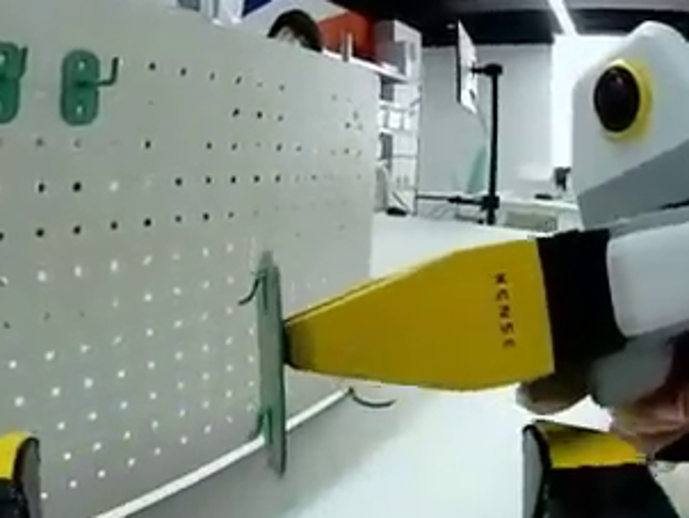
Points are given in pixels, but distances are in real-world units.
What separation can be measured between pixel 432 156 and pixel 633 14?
2.861m

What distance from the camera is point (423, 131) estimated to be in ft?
16.349

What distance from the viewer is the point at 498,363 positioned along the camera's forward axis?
0.279ft

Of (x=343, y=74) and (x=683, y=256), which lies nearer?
(x=683, y=256)

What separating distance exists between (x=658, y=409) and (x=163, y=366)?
0.311 meters

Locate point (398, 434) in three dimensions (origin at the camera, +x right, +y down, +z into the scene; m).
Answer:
(0.060, 0.185, 0.486)

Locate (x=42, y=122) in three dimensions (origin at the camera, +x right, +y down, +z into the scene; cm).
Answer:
(-16.6, -7.4, 22.1)

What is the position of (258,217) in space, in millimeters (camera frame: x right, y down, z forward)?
(-70, -33, 388)

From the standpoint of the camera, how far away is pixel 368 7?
445.4 cm

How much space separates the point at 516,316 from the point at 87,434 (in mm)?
304

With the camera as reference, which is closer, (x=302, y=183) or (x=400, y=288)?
(x=400, y=288)

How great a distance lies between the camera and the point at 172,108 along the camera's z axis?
0.296m

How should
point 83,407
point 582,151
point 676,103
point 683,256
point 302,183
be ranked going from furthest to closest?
point 302,183 → point 83,407 → point 582,151 → point 676,103 → point 683,256

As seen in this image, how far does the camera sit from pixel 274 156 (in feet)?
1.285

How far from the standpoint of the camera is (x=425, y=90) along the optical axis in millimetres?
4979

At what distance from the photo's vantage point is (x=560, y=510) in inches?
3.01

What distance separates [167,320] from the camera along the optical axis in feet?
1.072

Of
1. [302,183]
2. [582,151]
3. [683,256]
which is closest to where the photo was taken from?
[683,256]

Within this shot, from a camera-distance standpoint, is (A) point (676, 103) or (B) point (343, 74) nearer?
(A) point (676, 103)

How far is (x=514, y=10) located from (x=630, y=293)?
5437 mm

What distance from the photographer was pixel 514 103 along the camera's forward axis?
490.2 centimetres

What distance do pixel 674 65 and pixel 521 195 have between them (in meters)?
4.001

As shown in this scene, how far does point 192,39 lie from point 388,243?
50.29 inches
